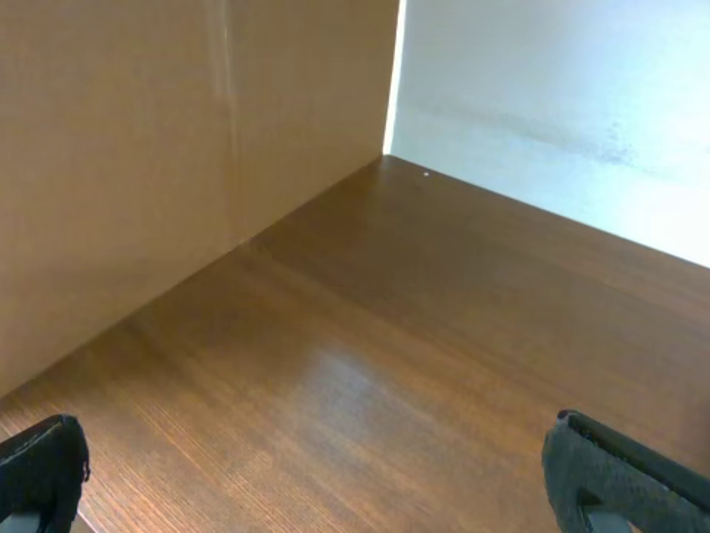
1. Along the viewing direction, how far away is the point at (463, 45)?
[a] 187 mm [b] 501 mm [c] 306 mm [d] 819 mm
[d] 819 mm
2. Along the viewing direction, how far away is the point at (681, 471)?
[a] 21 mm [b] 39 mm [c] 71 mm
[c] 71 mm
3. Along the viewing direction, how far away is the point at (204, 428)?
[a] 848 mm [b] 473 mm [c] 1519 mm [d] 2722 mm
[b] 473 mm
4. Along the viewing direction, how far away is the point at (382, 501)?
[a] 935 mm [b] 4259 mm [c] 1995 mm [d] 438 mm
[d] 438 mm
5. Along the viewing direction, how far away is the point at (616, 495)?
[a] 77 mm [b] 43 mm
[a] 77 mm
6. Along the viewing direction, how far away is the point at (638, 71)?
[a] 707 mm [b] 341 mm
[a] 707 mm
